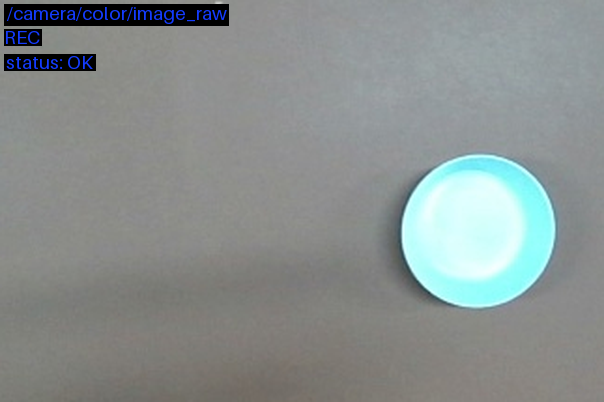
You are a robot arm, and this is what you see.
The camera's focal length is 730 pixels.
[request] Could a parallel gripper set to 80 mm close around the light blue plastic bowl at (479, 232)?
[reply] No
